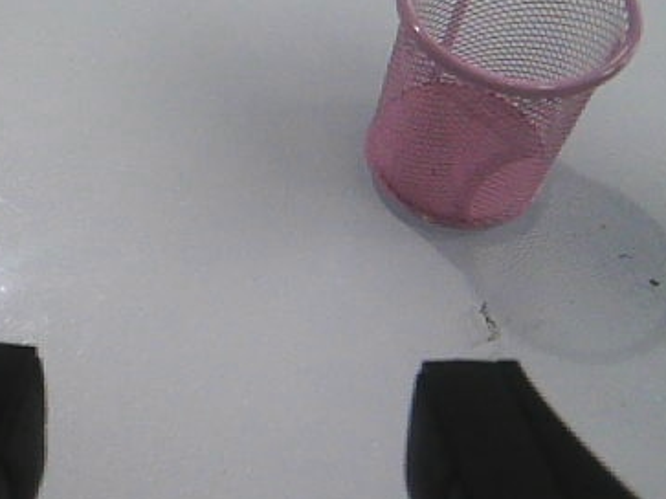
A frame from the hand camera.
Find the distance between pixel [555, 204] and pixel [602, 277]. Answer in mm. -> approx. 39mm
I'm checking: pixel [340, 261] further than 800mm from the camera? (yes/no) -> no
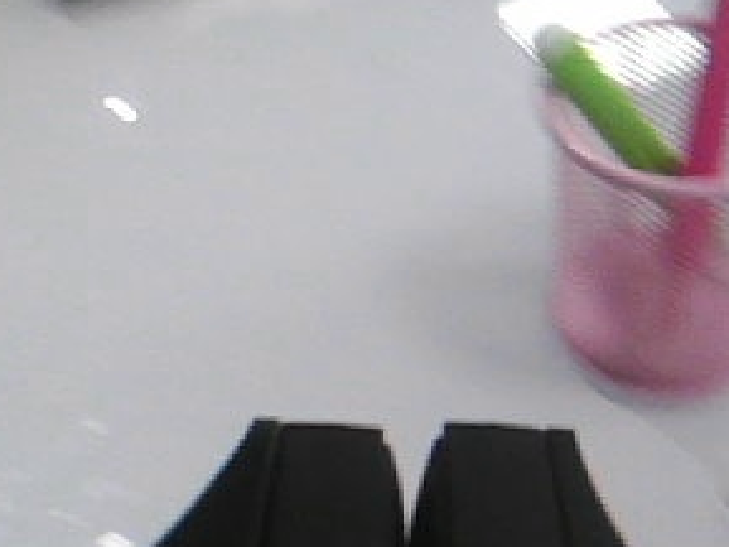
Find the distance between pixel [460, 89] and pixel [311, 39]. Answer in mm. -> approx. 84mm
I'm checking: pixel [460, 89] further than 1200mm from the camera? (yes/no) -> no
